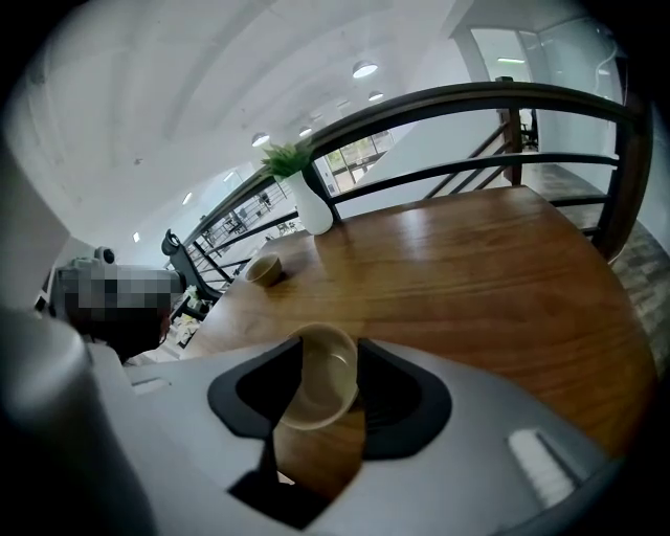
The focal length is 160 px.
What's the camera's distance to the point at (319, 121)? approx. 5.253 meters
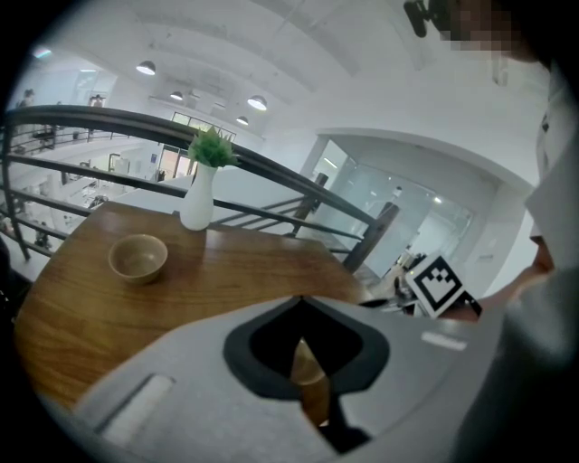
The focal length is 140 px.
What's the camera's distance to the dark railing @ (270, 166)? approx. 0.530 meters
